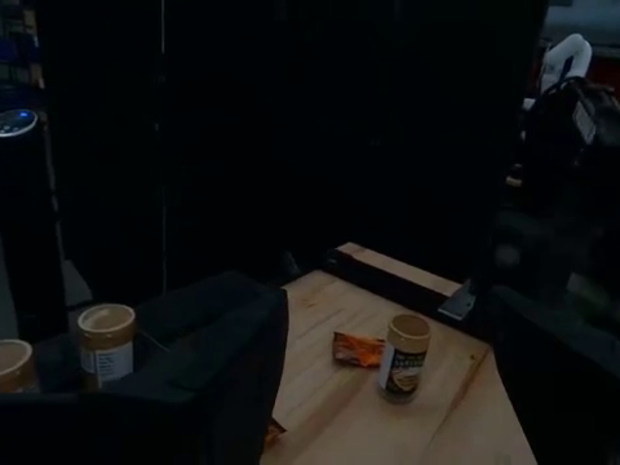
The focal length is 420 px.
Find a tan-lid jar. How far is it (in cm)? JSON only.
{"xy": [406, 355], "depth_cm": 54.8}
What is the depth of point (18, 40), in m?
3.592
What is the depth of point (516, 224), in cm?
27.1
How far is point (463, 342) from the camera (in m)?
0.738
